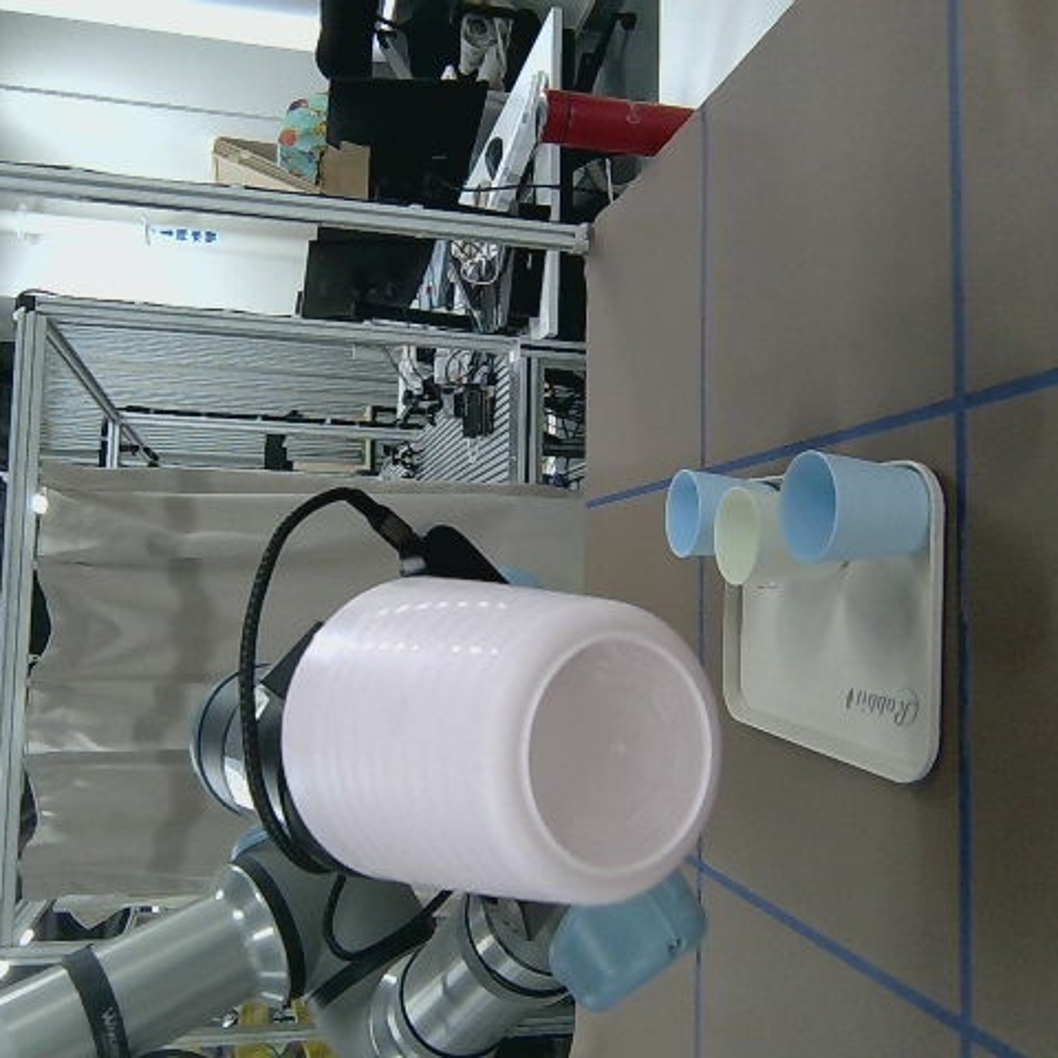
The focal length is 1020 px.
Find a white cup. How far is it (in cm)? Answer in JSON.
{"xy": [497, 739], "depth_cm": 22.2}
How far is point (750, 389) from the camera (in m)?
0.96
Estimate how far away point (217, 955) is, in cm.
55.7
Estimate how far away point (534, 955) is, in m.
0.49
